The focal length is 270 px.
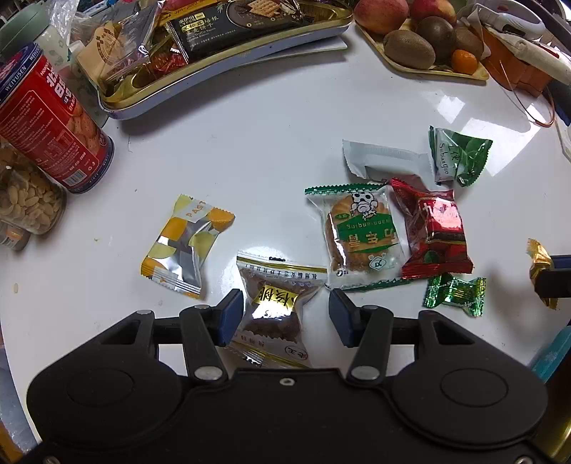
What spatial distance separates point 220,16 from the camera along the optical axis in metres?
0.19

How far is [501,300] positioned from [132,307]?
1.054 feet

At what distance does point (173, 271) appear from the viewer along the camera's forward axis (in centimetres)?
17.8

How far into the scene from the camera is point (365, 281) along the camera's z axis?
0.17 m

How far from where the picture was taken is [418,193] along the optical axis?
0.581 ft

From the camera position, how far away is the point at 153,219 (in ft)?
0.68

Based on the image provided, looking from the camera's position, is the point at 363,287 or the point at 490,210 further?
the point at 490,210

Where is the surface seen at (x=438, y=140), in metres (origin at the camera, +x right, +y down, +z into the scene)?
(0.139, -0.085, 0.208)

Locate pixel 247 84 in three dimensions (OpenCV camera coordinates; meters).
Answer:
(-0.044, -0.159, 0.252)

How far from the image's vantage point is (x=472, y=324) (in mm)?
175

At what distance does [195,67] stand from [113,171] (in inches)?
5.15

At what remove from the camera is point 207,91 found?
0.25m

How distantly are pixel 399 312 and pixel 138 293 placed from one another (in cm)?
20.5

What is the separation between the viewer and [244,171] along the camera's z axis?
21.8 cm

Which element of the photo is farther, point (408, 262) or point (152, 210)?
point (152, 210)

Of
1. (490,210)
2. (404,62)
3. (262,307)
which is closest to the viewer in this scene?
(262,307)

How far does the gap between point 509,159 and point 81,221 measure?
1.565ft

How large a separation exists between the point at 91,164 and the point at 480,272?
37.6 centimetres

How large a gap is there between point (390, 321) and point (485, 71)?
0.41m

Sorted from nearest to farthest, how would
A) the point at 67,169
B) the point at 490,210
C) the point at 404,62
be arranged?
the point at 67,169, the point at 490,210, the point at 404,62

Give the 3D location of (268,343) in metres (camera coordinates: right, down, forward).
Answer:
(-0.012, 0.065, 0.145)

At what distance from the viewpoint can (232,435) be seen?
1.56 inches
